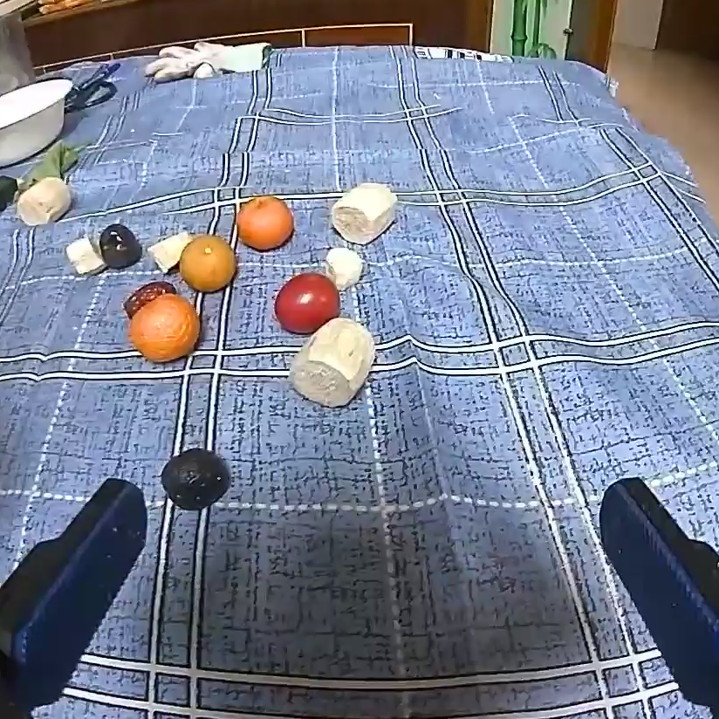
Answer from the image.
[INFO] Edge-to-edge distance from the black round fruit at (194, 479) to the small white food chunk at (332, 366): 1.9 inches
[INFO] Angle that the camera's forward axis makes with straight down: 42°
